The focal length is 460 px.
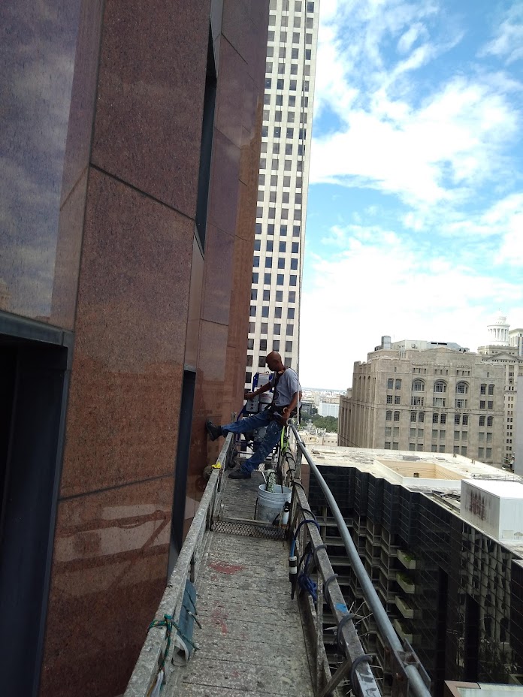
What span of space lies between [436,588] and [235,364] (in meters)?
27.0

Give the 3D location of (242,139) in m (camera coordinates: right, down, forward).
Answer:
(-0.35, -3.84, 8.42)

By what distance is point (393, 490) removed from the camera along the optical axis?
3466 cm

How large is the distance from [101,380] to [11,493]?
87cm

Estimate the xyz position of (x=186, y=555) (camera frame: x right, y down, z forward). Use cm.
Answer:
(-43, 119, 264)

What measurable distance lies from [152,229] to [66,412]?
64.3 inches

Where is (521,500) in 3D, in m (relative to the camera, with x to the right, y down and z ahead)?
(13.80, 8.07, 24.34)

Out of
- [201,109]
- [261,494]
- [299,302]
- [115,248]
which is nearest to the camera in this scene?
[115,248]

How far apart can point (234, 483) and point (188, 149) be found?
548 cm

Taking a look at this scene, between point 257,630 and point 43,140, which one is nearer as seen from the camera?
point 43,140

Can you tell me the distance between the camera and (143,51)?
351cm

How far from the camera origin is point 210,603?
396 centimetres

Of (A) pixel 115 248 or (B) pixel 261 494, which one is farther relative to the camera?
(B) pixel 261 494

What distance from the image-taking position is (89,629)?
3039 millimetres

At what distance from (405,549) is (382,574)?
482 cm

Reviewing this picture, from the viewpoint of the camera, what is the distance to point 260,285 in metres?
65.9

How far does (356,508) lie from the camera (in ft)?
131

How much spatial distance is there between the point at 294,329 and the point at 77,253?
64.1 metres

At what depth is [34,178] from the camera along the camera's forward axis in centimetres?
227

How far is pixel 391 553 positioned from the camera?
36188 millimetres

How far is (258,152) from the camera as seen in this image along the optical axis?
35.7 feet

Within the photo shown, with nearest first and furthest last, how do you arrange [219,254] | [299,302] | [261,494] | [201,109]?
[201,109], [261,494], [219,254], [299,302]

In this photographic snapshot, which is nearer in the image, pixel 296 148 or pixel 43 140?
pixel 43 140
